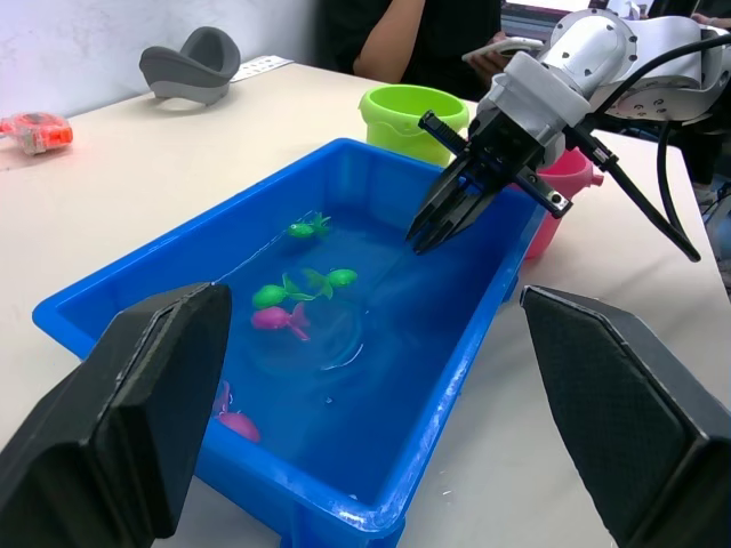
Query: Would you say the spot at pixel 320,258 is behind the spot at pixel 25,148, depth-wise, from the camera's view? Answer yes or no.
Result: No
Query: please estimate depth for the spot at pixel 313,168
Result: 0.393 m
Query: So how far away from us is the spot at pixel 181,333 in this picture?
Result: 0.069 m
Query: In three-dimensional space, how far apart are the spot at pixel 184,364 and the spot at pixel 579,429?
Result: 0.068 m
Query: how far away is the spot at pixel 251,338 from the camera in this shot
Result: 0.298 m
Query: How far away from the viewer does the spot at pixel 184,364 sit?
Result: 0.071 m
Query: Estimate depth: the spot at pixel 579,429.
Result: 0.078 m
